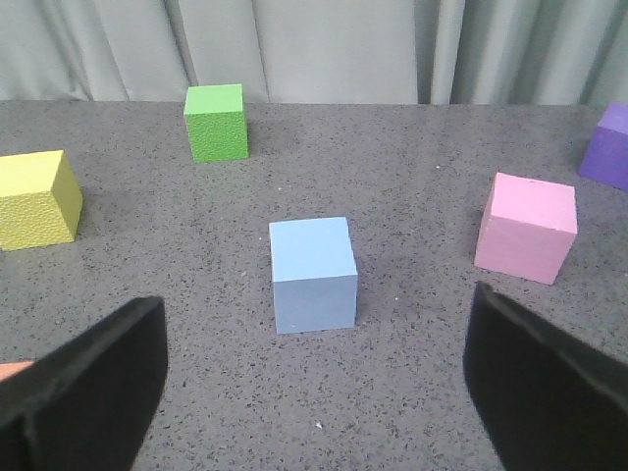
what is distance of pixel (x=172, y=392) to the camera Somewhere near 33.0 cm.
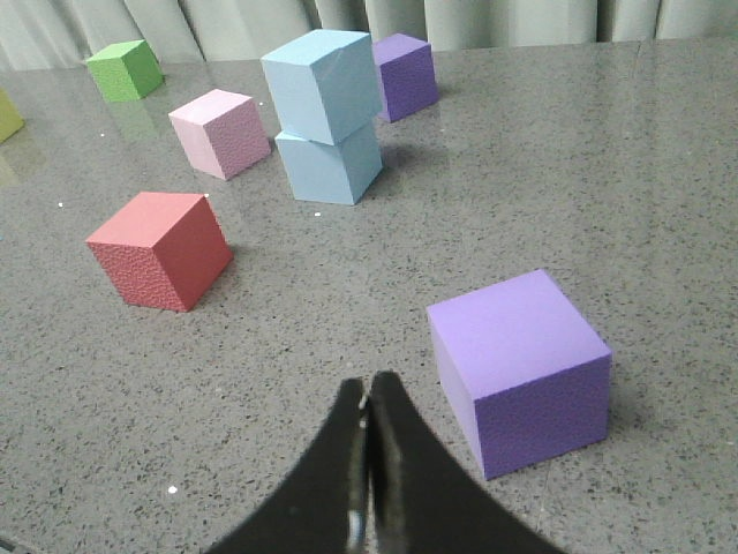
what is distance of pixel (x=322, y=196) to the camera Somewhere near 48.2 cm.
